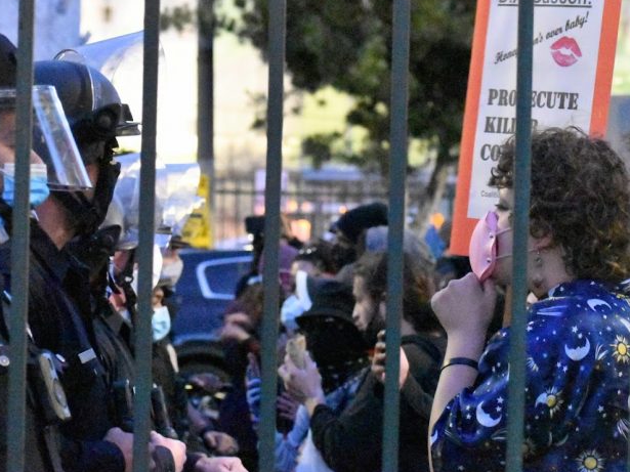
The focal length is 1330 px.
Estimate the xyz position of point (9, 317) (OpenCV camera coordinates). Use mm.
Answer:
(-507, 136, 2213)

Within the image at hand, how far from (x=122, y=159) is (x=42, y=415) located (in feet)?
9.03

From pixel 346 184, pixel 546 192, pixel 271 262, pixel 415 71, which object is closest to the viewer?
pixel 271 262

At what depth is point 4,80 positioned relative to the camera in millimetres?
2513

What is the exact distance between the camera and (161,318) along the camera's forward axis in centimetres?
580

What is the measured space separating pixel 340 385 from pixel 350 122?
563 inches

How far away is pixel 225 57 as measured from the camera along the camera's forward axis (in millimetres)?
33302

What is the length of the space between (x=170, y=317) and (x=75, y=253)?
8.12 ft

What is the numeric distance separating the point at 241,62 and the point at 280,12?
102 ft

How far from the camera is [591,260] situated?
263cm

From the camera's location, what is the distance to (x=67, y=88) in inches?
133

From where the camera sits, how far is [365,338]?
510cm

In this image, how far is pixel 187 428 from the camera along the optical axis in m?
5.21

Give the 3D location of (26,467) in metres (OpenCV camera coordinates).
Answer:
(-0.51, 0.41, 2.34)

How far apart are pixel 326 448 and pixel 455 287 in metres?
1.56

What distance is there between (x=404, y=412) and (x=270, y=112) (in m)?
2.07

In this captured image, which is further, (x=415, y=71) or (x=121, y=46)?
(x=415, y=71)

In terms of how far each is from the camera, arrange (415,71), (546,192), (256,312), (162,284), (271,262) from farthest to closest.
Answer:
(415,71)
(256,312)
(162,284)
(546,192)
(271,262)

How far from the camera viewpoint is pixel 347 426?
408 centimetres

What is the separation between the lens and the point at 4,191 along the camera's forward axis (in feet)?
8.00

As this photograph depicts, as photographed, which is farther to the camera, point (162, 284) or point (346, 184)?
point (346, 184)

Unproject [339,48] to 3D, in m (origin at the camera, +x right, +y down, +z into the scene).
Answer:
(0.35, -2.65, 18.75)
